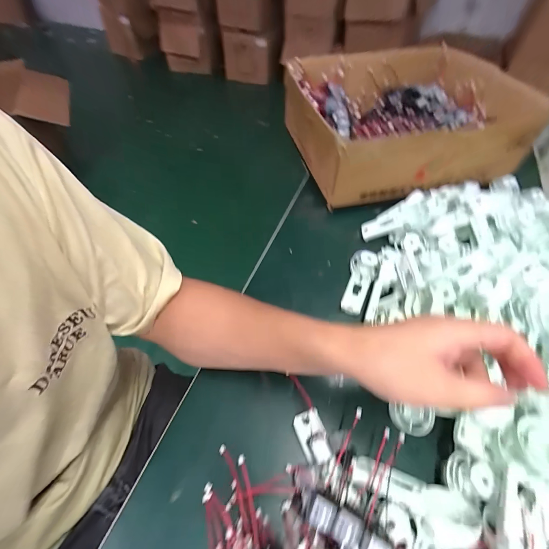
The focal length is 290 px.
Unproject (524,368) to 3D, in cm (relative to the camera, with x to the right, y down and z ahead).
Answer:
(17.7, 6.6, 20.4)

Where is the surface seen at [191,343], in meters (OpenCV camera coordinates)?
(-0.084, 0.069, 0.290)

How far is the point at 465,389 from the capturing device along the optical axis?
0.635 feet

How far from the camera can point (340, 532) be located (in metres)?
0.204

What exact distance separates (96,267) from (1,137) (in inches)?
4.03

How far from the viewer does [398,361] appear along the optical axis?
201 mm

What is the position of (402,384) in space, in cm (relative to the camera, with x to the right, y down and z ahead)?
(8.9, 7.7, 20.0)

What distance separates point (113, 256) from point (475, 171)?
560 mm

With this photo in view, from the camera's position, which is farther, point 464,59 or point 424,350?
point 464,59

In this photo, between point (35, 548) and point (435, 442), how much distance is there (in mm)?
431

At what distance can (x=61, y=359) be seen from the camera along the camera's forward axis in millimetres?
247

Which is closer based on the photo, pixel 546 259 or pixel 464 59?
pixel 546 259

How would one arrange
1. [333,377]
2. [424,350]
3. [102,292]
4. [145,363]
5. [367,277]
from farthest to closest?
[145,363]
[367,277]
[333,377]
[102,292]
[424,350]

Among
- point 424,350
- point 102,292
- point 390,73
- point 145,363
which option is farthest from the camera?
point 390,73

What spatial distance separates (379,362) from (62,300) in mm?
251

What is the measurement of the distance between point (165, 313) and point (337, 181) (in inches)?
11.93

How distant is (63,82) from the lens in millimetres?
1808

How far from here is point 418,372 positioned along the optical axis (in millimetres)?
196

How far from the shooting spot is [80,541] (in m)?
0.334

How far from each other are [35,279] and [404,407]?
32.9 cm

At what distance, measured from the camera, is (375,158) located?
40.2 cm

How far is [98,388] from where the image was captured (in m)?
0.300
